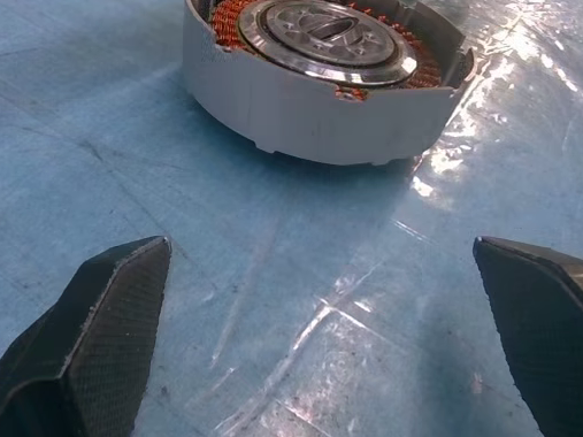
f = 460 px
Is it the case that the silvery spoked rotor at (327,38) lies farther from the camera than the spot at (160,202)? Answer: Yes.
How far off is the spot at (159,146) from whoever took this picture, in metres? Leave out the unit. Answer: 0.14
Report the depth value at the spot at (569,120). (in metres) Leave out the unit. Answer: 0.20
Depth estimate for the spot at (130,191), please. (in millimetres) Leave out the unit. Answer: 123
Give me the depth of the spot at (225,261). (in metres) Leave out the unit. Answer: 0.11
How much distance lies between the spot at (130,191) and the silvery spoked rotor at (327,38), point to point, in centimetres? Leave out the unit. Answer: 8
